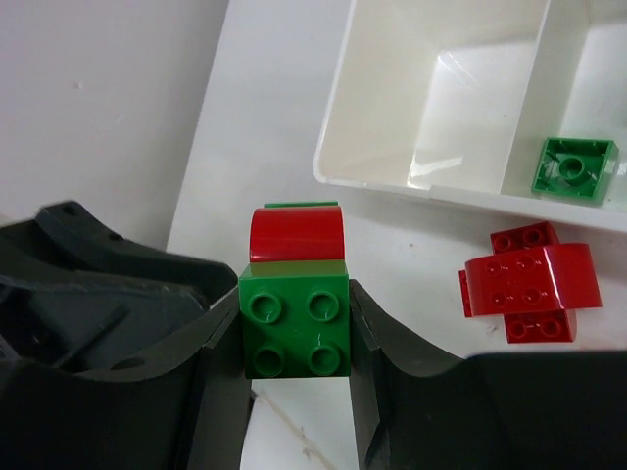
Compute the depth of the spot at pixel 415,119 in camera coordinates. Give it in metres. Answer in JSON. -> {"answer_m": 0.31}
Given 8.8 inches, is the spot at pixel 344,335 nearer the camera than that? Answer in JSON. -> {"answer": true}
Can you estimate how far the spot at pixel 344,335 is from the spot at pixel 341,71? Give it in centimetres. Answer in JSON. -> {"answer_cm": 20}
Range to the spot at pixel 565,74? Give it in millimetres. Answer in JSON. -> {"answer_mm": 222}
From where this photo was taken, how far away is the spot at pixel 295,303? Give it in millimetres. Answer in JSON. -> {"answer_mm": 112}
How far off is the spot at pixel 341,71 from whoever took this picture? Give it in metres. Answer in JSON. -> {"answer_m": 0.26}
